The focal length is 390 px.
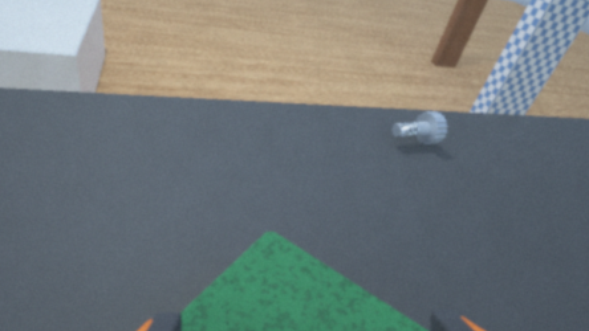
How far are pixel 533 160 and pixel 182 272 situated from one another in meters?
0.284

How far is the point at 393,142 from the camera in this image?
0.949 ft

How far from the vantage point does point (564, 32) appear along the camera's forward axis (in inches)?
58.10

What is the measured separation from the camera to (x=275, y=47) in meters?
2.135

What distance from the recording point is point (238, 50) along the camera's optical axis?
198.1 cm

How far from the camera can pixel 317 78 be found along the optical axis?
6.252 ft

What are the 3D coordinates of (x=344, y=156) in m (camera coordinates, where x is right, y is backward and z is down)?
(0.033, -0.260, -0.006)

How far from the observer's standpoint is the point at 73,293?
0.145 metres

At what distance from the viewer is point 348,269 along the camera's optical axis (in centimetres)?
18.4

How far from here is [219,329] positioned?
11.2 centimetres

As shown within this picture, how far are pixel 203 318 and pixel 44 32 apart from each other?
4.369 feet

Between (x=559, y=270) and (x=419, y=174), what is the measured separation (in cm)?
9.1

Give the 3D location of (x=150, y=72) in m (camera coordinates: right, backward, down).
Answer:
(-0.612, -1.603, -0.397)

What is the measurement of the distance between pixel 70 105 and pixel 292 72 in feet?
5.659
